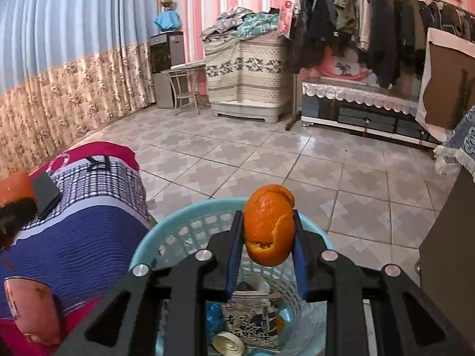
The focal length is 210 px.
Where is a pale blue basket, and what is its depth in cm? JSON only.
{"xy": [182, 227], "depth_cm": 28.2}
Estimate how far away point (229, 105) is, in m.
1.982
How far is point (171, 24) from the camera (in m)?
2.070
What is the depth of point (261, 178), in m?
1.206
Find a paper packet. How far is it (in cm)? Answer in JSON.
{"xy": [253, 320], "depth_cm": 27.7}
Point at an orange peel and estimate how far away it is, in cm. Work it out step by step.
Position in the image: (269, 224)
Opposite edges: (243, 226), (295, 225)
Apparent size = sqrt((295 - 243)^2 + (226 - 225)^2) = 52 px
Actual size: about 2.5 cm
Distance from the camera = focal length * actual size / apparent size = 210 * 2.5 / 52 = 10.1 cm
